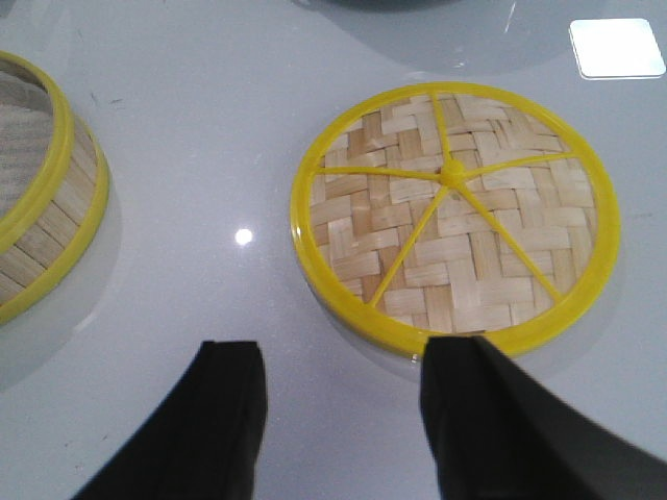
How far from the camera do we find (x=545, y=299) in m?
0.309

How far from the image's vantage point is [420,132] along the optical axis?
0.367m

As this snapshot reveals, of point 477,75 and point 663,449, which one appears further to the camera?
point 477,75

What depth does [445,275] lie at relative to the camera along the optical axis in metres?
0.314

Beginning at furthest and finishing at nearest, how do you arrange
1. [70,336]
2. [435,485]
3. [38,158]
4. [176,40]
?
[176,40] > [38,158] > [70,336] > [435,485]

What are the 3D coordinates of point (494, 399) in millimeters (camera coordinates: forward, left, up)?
(90, -29, -28)

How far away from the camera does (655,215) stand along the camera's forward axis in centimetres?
35.8

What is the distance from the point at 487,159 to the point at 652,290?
13.3 cm

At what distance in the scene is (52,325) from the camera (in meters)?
0.348

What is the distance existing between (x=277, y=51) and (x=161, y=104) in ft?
0.375

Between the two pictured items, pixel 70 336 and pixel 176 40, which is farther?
pixel 176 40

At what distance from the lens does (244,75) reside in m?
0.455

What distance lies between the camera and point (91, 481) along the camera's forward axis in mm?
72

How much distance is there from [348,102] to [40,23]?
0.327 m

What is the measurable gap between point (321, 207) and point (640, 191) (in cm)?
22.7

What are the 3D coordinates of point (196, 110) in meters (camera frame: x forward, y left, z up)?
(0.437, 0.114, 0.108)

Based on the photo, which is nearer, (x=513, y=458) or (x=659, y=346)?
(x=513, y=458)

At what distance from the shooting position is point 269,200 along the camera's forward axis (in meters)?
0.387

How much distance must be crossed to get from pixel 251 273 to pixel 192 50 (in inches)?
9.49

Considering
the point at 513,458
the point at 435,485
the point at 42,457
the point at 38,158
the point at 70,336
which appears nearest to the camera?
the point at 513,458

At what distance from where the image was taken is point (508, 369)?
0.094m

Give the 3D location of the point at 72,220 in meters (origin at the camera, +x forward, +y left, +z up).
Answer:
(0.357, 0.178, 0.012)

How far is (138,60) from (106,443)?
33.2cm
